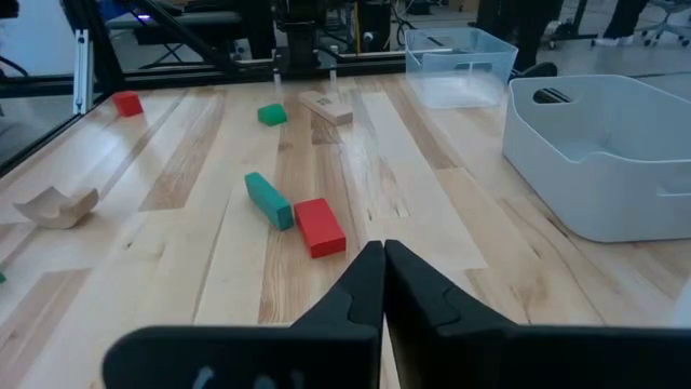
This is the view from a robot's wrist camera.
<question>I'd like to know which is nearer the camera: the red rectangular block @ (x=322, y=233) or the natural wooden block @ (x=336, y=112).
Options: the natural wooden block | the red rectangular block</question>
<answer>the red rectangular block</answer>
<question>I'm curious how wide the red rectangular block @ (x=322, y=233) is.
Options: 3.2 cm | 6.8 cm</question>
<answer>3.2 cm</answer>
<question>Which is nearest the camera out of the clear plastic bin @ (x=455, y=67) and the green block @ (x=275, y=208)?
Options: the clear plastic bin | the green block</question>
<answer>the green block</answer>
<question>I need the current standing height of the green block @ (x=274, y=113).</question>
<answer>1.8 cm</answer>
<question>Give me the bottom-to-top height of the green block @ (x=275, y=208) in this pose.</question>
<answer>2.3 cm</answer>
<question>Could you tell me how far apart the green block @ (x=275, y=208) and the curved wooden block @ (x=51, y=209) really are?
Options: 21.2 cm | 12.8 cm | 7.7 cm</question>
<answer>21.2 cm</answer>
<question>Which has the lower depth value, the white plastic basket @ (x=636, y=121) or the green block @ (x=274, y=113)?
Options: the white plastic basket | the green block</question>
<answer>the white plastic basket</answer>
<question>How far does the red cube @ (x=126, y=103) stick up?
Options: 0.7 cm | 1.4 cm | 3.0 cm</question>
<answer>3.0 cm</answer>
